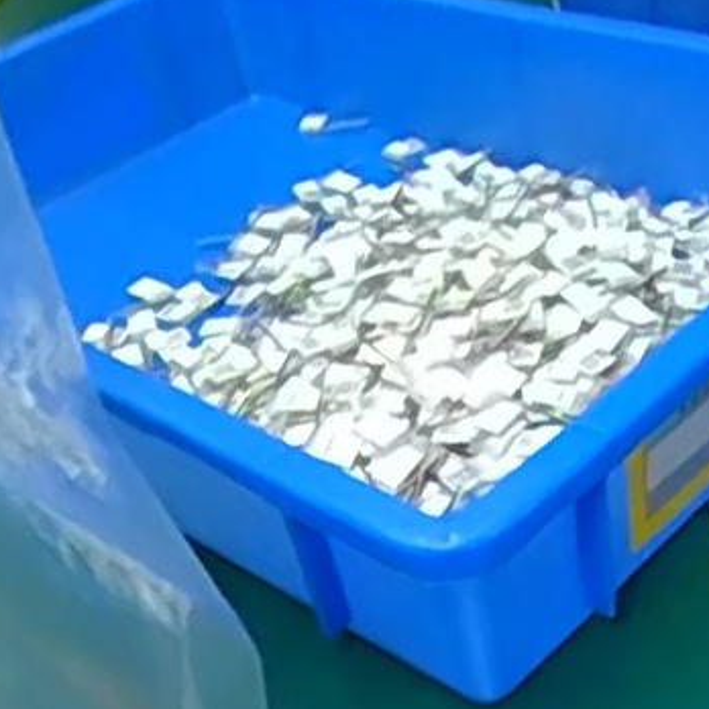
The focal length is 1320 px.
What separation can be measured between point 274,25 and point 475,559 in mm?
421

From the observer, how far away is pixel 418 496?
1.409ft

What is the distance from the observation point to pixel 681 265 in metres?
0.499

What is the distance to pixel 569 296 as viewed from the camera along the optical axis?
1.572ft

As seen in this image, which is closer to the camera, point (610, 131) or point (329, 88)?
point (610, 131)

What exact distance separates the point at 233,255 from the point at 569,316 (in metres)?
0.175

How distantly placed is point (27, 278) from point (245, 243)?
0.664ft

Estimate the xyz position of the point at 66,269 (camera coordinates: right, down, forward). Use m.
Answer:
(-0.133, -0.039, 0.641)

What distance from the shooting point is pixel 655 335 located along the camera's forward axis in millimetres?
464

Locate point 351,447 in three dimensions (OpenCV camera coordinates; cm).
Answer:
(-0.1, 3.1, 44.6)

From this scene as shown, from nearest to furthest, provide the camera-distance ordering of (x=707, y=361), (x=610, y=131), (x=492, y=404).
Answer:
1. (x=707, y=361)
2. (x=492, y=404)
3. (x=610, y=131)

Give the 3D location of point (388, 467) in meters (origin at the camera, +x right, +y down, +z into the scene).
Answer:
(0.011, 0.037, 0.437)

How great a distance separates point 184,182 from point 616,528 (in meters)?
0.378

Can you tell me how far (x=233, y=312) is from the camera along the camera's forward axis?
54.7cm

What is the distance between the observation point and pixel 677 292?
48.1 centimetres

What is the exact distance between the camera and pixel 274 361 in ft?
1.623

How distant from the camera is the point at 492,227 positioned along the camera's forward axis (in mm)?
528

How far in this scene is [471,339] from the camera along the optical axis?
1.540 ft

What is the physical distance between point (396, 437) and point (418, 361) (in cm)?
3.4

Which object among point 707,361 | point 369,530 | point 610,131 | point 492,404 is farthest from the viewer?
point 610,131

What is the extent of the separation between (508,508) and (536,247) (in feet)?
0.665

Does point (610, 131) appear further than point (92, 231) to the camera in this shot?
No

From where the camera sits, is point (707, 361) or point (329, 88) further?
point (329, 88)
